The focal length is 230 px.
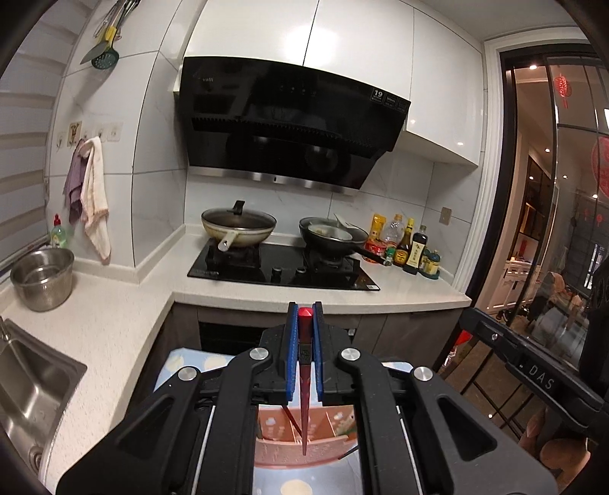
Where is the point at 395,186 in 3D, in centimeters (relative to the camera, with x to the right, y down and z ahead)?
(54.3, -36.6, 130.7)

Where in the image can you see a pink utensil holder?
(279, 452)

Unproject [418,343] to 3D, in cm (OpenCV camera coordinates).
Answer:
(55.0, 47.0, 97.7)

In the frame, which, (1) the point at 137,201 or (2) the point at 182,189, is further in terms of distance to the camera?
(2) the point at 182,189

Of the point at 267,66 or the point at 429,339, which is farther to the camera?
the point at 429,339

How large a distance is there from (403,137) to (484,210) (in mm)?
541

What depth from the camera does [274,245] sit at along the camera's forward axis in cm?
121.4

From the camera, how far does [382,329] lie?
34.83 inches

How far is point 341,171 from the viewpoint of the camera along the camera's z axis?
3.618ft

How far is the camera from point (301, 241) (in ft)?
4.187

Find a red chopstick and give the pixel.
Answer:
[305, 385]

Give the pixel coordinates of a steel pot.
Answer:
(43,278)

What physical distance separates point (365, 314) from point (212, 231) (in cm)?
65.3

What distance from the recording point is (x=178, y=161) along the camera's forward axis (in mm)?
904

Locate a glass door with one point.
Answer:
(552, 229)

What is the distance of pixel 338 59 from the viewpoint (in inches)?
26.23

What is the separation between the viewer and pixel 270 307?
0.733 meters

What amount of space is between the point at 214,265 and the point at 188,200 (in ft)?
1.594

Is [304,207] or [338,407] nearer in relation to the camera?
[338,407]

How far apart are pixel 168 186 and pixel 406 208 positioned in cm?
132.2

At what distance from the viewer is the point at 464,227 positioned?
3.394 ft

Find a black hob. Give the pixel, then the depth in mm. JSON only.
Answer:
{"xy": [284, 269], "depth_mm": 958}

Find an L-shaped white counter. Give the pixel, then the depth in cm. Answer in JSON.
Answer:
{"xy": [126, 316], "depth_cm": 47.3}
